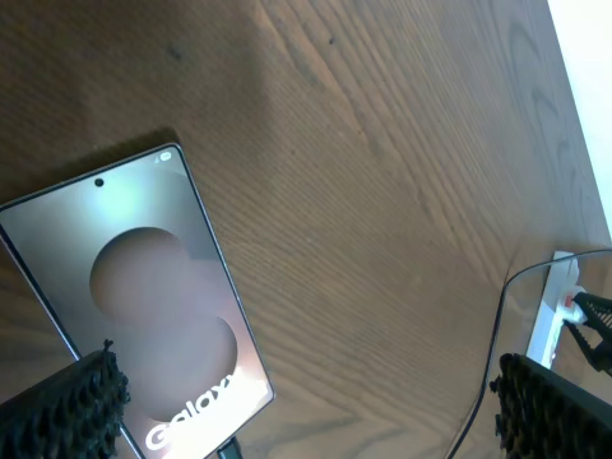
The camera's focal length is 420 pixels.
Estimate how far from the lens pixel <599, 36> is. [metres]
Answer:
0.521
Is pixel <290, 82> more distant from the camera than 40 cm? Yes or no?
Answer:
No
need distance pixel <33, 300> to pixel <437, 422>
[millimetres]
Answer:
404
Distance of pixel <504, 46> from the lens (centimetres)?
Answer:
43.1
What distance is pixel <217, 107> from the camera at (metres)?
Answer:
0.213
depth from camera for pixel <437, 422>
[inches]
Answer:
17.0
